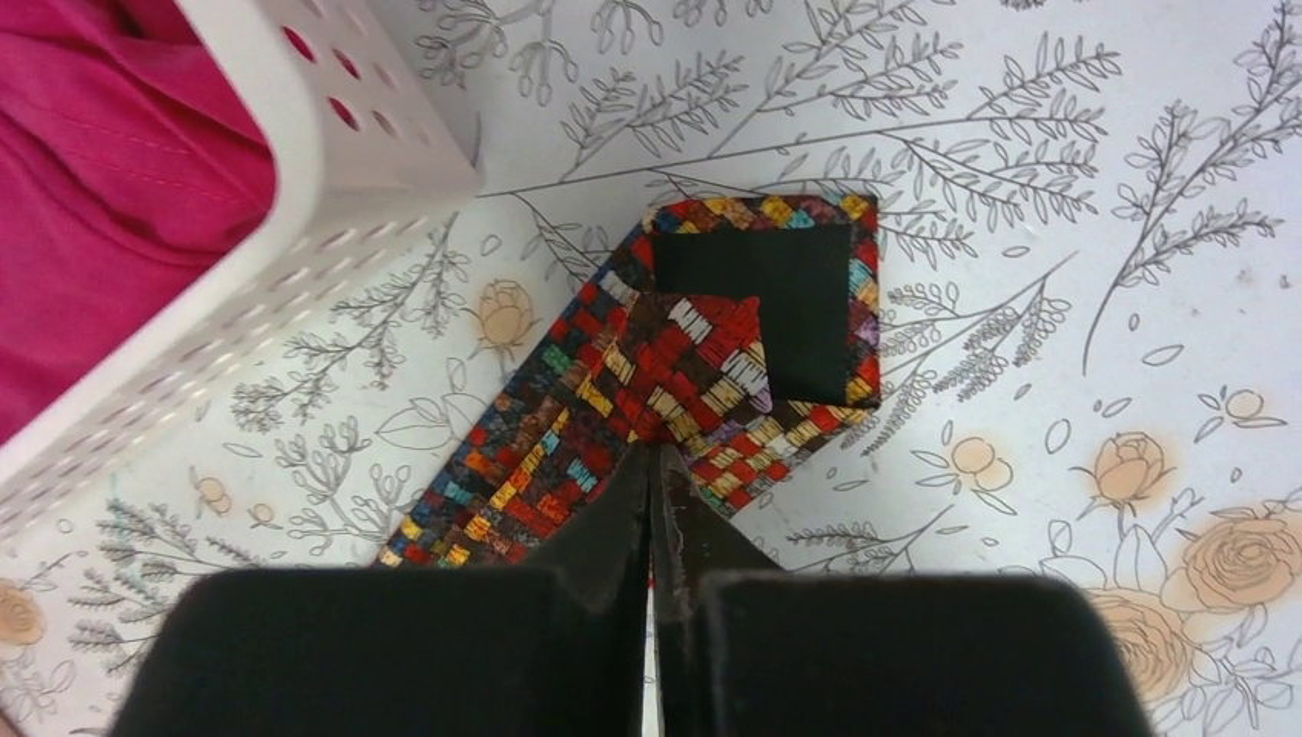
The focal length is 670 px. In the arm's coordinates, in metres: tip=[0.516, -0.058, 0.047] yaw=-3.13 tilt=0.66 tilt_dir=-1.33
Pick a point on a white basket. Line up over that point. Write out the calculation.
White basket: pixel (372, 172)
Where the gripper would land: (680, 407)
Offset right in the image ≈ -0.049 m
Offset up in the image ≈ 0.062 m
Image right, in the arm's axes = (cos(yaw), sin(yaw)) = (cos(-3.13), sin(-3.13)) = (-1.000, -0.012)
Image up, in the arm's axes = (-sin(yaw), cos(yaw)) = (0.012, -1.000)
Move = offset right * image right + offset up * image up = -0.049 * (-1.000, -0.012) + 0.062 * (0.012, -1.000) = (0.050, -0.061) m
Target = tip + move = (0.516, -0.058) + (0.050, -0.061) = (0.566, -0.119) m
Distance to move = sqrt(0.050^2 + (-0.061)^2) = 0.079 m
Lined up to begin with (within 0.02 m)? 0.079 >= 0.02, so no
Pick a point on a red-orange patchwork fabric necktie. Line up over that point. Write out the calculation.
Red-orange patchwork fabric necktie: pixel (707, 349)
Where the gripper would land: (680, 407)
Offset right in the image ≈ 0.011 m
Offset up in the image ≈ 0.025 m
Image right, in the arm's axes = (cos(yaw), sin(yaw)) = (cos(-3.13), sin(-3.13)) = (-1.000, -0.012)
Image up, in the arm's axes = (-sin(yaw), cos(yaw)) = (0.012, -1.000)
Move = offset right * image right + offset up * image up = 0.011 * (-1.000, -0.012) + 0.025 * (0.012, -1.000) = (-0.011, -0.025) m
Target = tip + move = (0.516, -0.058) + (-0.011, -0.025) = (0.505, -0.083) m
Distance to move = sqrt((-0.011)^2 + (-0.025)^2) = 0.027 m
Lined up to begin with (within 0.02 m)? 0.027 >= 0.02, so no
